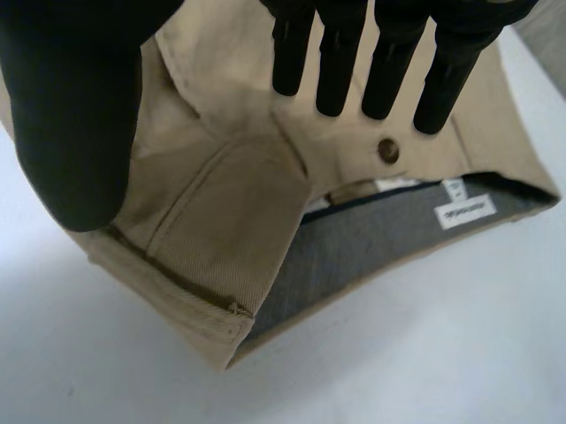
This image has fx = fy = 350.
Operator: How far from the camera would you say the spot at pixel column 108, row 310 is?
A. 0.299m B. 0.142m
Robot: B
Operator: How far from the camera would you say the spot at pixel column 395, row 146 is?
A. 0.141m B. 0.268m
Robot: B
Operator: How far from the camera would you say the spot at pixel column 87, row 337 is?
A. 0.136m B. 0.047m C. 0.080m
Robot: A
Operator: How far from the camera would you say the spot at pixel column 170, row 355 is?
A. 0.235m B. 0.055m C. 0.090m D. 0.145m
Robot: D
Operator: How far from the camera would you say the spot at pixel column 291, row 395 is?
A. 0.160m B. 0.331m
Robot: A
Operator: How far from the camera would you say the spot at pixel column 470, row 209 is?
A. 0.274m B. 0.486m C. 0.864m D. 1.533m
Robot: A
